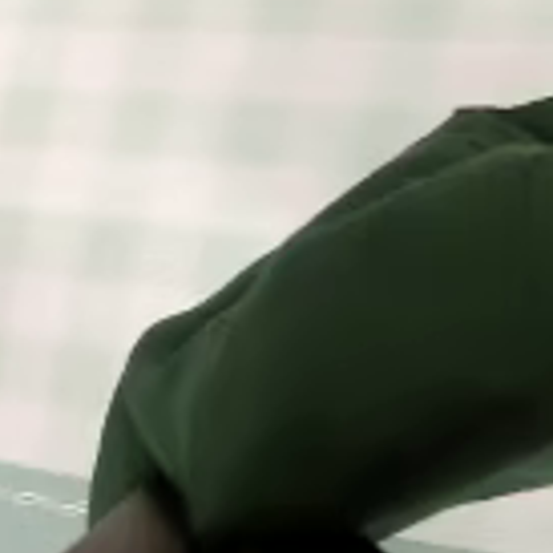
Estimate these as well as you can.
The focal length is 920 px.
<question>Quick check: how far is point <175, 236> from point <115, 38>, in cm? Format: JSON</question>
<answer>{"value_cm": 13.9}</answer>
<question>how far away is point <240, 135> from point <337, 119>
[cm] Format: JSON</question>
<answer>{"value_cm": 6.1}</answer>
<question>How far does the camera sit from point <175, 236>, in cm? Format: JSON</question>
<answer>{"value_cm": 57.6}</answer>
<question>If I'm looking through this camera, how far away is point <26, 207>, in cm? Format: JSON</question>
<answer>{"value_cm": 60.5}</answer>
<question>How much distance lies between point <546, 74> and point <42, 46>, point to point, in cm? Format: JSON</question>
<answer>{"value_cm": 32.1}</answer>
<question>Find the depth of point <337, 119>. [cm] Format: JSON</question>
<answer>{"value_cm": 55.8}</answer>
